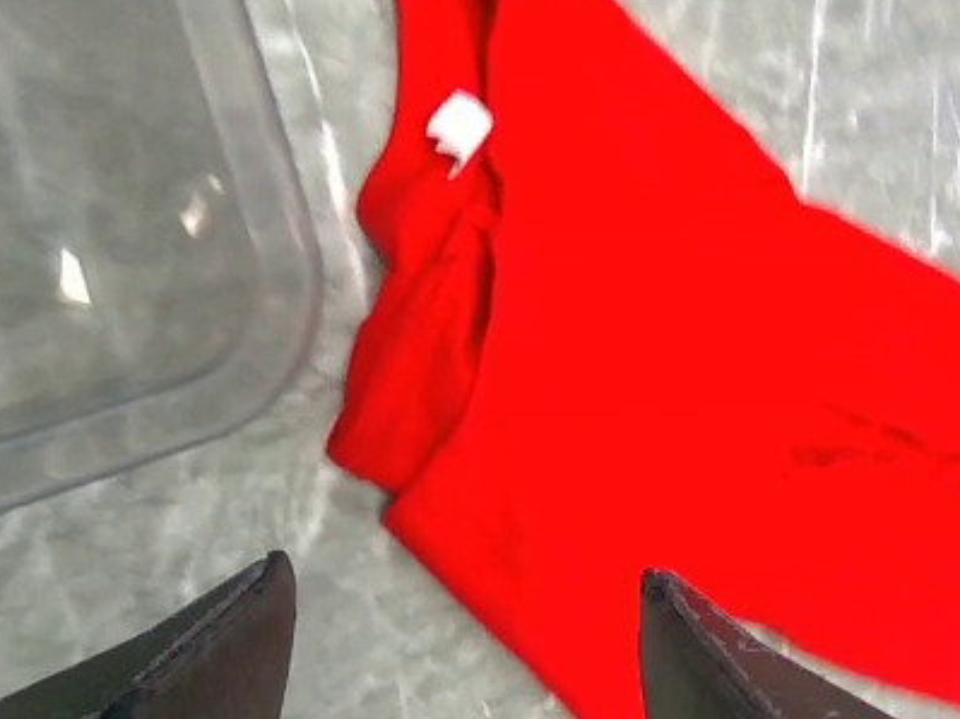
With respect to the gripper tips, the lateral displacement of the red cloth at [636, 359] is 6 cm to the right.
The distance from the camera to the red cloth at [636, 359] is 40 cm.
